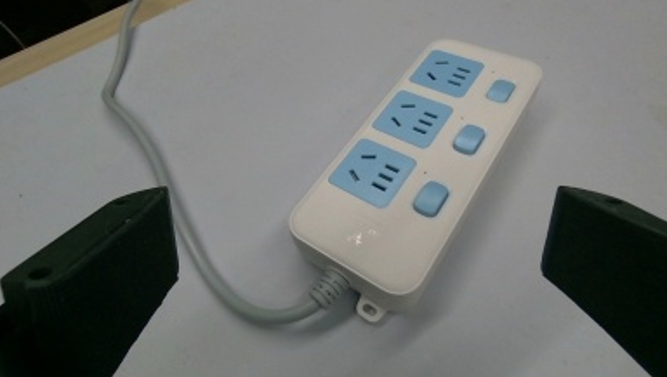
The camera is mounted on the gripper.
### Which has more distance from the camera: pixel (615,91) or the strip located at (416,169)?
Pixel (615,91) is further.

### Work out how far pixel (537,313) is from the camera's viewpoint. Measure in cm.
Looks like 17.2 centimetres.

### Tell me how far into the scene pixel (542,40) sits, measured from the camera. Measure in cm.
I'd say 27.1 centimetres.

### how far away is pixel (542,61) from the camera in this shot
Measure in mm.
I'd say 260 millimetres.

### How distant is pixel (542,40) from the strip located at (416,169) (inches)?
It comes to 6.6 inches.

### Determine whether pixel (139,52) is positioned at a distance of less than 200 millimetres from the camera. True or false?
false

